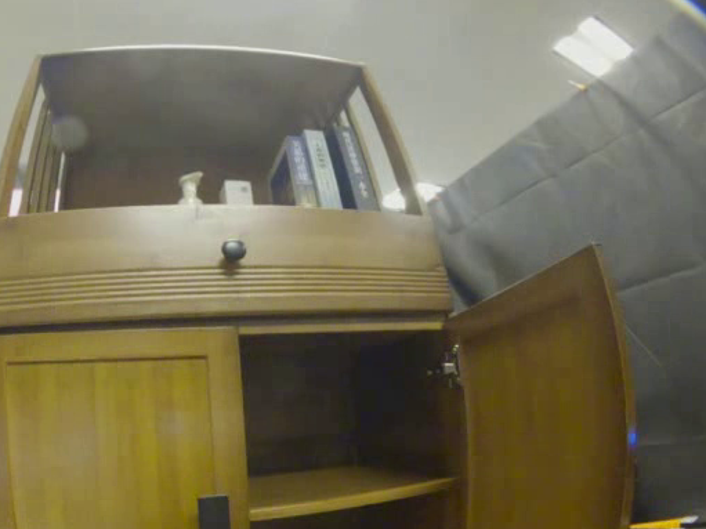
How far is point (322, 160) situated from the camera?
0.84 metres

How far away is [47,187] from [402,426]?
0.81m

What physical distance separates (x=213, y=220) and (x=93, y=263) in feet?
0.51

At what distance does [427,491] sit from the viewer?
1.615 ft

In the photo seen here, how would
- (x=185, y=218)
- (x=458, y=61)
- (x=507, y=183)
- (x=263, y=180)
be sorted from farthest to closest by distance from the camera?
1. (x=458, y=61)
2. (x=507, y=183)
3. (x=263, y=180)
4. (x=185, y=218)

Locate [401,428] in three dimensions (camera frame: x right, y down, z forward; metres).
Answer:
(0.089, 0.285, 0.658)

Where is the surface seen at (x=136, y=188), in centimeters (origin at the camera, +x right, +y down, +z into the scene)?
(-47.4, -21.7, 91.5)

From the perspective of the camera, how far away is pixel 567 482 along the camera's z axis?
13.44 inches

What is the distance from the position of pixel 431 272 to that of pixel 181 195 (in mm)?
625

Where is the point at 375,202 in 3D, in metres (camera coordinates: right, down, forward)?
(0.045, -0.129, 0.812)

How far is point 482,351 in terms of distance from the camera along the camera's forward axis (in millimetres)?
514

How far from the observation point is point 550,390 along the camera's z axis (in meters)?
0.40

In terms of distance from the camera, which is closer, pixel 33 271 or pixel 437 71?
pixel 33 271

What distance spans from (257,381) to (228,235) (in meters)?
0.40

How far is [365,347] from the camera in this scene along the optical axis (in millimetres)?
714

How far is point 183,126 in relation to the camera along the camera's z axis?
91.7cm

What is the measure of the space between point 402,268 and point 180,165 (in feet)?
2.19

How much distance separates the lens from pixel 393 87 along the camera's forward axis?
7.142ft

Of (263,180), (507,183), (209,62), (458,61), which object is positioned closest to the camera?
(209,62)

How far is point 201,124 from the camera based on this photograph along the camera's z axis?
92.3 cm

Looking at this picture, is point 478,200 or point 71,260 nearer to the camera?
point 71,260

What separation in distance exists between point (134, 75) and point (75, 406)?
2.454 ft

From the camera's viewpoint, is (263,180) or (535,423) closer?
(535,423)
